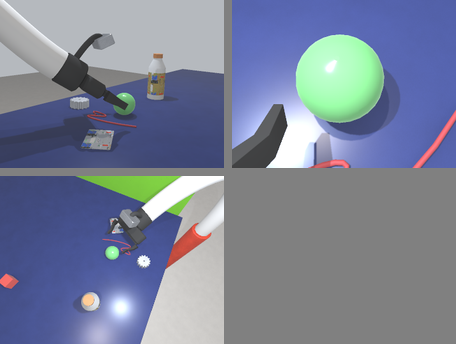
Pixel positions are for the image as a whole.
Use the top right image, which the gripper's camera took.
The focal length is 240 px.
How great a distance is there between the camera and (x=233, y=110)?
0.602ft

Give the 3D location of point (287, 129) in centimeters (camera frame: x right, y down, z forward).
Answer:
(-4.0, 3.3, 17.5)

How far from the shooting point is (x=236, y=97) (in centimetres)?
18.7

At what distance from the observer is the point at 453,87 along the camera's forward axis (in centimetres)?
17.9

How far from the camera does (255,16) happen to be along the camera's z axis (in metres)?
0.214

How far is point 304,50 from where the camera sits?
0.199 m

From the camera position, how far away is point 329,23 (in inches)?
8.17

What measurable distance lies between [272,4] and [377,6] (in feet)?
0.312

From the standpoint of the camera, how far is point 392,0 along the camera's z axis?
0.701 ft

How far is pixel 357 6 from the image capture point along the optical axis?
213 millimetres

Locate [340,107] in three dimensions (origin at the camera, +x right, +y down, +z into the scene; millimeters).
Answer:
(-2, 13, 133)
